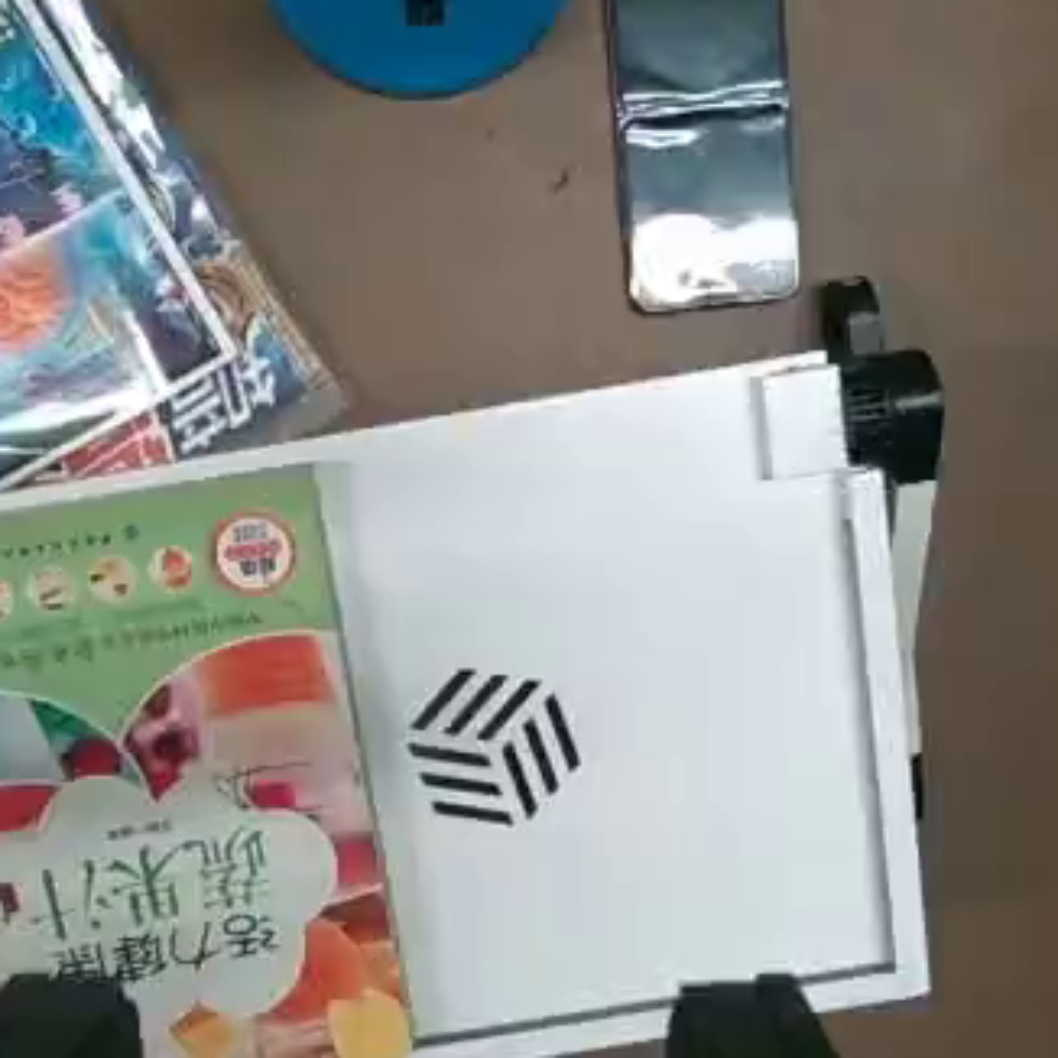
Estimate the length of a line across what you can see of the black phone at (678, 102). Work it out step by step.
Actual span ≈ 7.4 cm
Endpoints: (615, 108), (786, 93)
Apparent span = sqrt((786 - 615)^2 + (108 - 93)^2) = 172 px
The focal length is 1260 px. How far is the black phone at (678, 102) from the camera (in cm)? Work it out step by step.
Depth = focal length * actual span / apparent span = 1260 * 7.4 / 172 = 54.2 cm
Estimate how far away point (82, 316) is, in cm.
53.8
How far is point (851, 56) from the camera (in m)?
0.539
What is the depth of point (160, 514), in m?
0.447
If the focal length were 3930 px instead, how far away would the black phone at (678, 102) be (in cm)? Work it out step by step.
Depth = focal length * actual span / apparent span = 3930 * 7.4 / 172 = 169.1 cm
